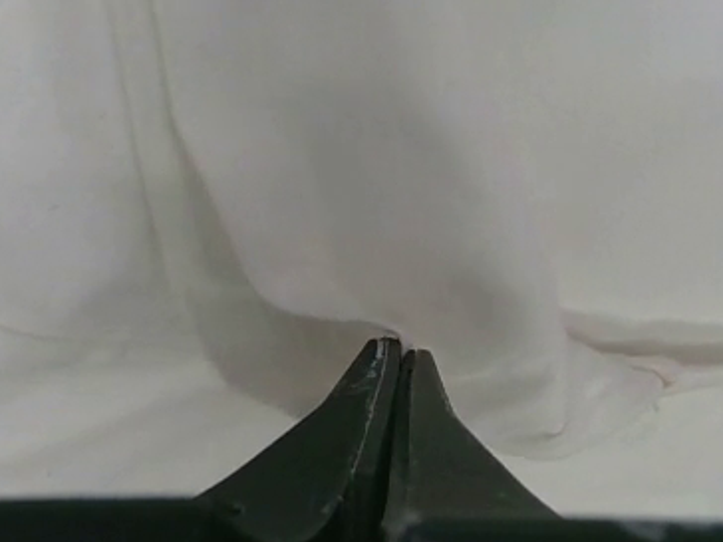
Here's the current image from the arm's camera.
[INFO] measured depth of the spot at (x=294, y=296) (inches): 6.6
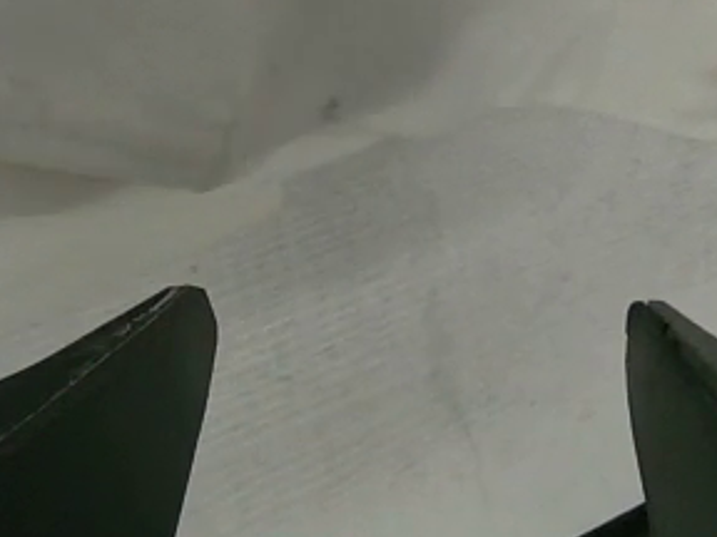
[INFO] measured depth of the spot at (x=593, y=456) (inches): 13.2
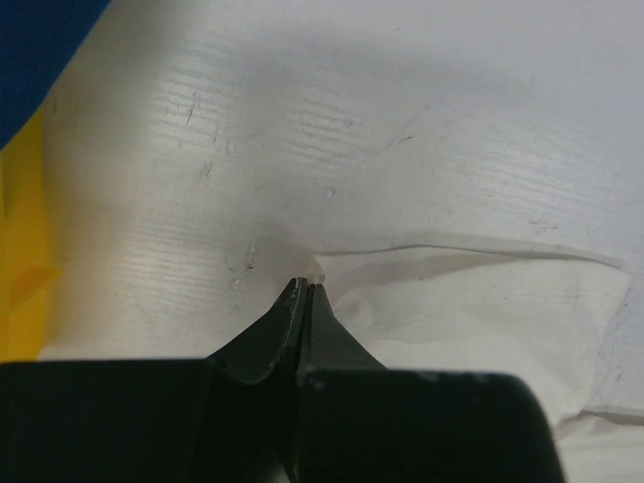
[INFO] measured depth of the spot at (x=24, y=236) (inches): 5.7
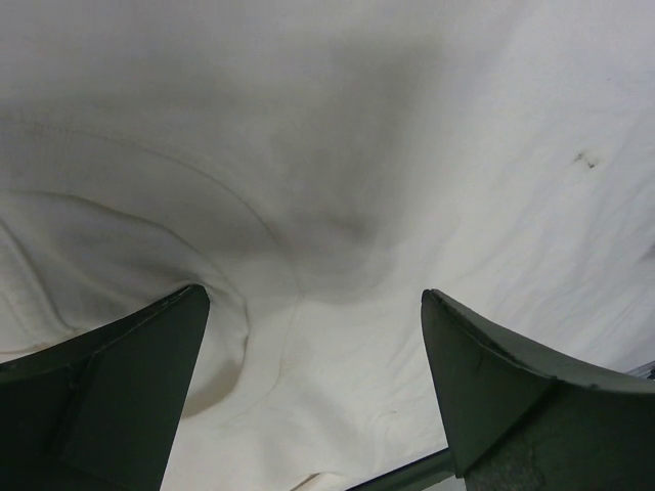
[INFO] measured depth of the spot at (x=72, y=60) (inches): 3.5
